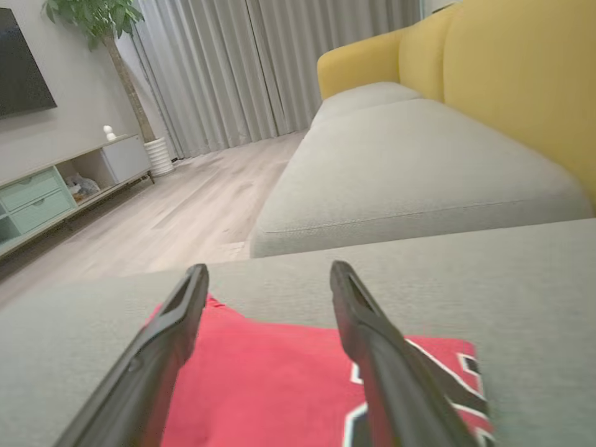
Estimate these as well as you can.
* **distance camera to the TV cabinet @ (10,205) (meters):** 1.59
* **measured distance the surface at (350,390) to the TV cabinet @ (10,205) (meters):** 2.23
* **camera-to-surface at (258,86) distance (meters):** 3.43
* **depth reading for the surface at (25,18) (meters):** 2.17
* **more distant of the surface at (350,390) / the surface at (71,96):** surface at (71,96)
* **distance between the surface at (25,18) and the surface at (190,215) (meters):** 2.17
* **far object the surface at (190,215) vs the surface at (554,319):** surface at (190,215)
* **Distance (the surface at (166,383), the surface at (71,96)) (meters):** 3.27
